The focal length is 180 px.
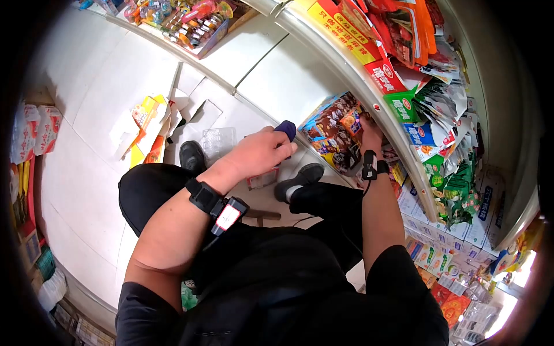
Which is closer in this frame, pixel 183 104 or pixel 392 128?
pixel 392 128

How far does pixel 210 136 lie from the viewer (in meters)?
0.697

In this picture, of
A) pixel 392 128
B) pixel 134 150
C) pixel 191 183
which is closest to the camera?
pixel 191 183

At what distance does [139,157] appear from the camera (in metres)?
0.545

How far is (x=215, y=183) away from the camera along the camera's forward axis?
25.3 centimetres

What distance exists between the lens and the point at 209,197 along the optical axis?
24.3cm

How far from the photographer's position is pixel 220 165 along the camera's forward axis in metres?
0.269

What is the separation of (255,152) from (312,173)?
1.921 ft

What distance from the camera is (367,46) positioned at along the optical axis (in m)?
0.195

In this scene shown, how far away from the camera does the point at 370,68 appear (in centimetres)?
23.1

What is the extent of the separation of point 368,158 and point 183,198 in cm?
39.4

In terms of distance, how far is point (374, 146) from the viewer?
17.39 inches

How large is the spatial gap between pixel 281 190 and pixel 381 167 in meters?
0.503

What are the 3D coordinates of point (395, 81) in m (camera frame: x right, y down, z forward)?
(0.187, -0.156, 0.215)

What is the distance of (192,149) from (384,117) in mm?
670

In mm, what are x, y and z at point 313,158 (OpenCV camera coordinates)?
(161, -92, 883)

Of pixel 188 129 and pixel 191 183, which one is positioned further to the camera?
pixel 188 129

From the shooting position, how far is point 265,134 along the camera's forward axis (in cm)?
30.5

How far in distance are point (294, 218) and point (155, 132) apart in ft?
2.509

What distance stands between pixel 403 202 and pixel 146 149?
3.953 ft

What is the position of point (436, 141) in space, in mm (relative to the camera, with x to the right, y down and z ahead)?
(299, -67, 238)

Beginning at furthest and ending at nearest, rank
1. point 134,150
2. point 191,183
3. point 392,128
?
1. point 134,150
2. point 392,128
3. point 191,183
